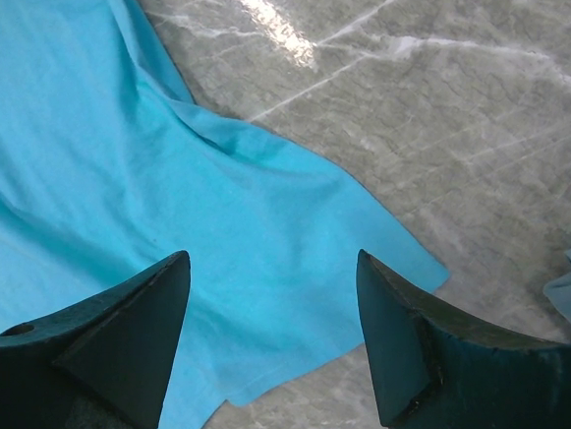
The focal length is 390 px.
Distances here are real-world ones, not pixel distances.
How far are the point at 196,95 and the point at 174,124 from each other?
0.02 metres

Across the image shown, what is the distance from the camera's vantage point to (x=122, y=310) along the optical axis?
0.09 m

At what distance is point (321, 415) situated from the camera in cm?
28.8

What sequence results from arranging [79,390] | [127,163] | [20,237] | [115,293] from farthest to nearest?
1. [20,237]
2. [127,163]
3. [115,293]
4. [79,390]

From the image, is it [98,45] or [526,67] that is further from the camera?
[98,45]

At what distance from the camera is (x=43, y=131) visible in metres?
0.28

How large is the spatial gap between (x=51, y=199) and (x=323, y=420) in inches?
10.35

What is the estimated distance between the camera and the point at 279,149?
0.25m

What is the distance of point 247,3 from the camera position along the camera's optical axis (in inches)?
9.38

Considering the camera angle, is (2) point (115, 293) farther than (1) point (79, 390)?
Yes

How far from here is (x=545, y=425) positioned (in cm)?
4.6

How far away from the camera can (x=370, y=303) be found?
123mm

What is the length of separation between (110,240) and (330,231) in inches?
6.39

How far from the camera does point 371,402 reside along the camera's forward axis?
0.915ft

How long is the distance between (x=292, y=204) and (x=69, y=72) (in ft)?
0.59

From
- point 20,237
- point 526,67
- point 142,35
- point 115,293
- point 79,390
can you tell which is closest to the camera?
point 79,390

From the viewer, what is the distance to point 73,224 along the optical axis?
0.29 m

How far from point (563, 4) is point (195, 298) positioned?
0.959 feet

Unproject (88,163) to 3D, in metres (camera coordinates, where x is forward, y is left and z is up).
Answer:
(0.276, 0.141, 0.036)

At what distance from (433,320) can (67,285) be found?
298 mm

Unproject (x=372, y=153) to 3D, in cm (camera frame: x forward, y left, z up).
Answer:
(24.4, -5.5, 3.8)

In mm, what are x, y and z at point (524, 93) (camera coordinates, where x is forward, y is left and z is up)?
(223, -139, 70)

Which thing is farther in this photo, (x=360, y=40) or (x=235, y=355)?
(x=235, y=355)
